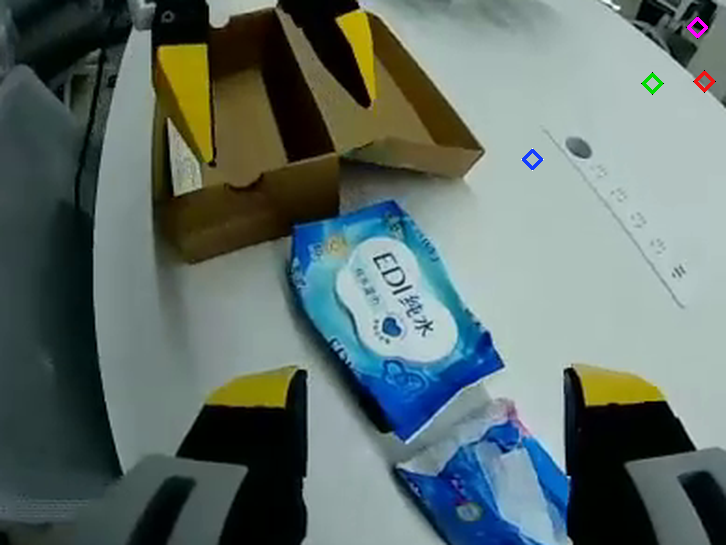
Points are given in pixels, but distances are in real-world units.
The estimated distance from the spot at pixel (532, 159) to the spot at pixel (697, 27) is 319.5 cm.
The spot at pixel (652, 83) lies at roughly 55.3 cm from the camera.
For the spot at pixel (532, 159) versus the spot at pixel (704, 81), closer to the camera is the spot at pixel (532, 159).
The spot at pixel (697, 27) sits 176.6 cm from the camera.
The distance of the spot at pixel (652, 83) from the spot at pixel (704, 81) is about 243.0 cm.
